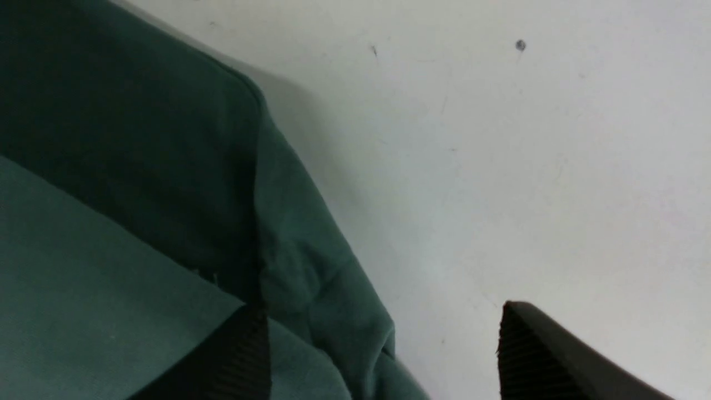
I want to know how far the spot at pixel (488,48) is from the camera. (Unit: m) about 0.161m
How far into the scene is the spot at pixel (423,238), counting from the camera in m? about 0.161m
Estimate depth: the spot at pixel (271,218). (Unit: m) about 0.166m
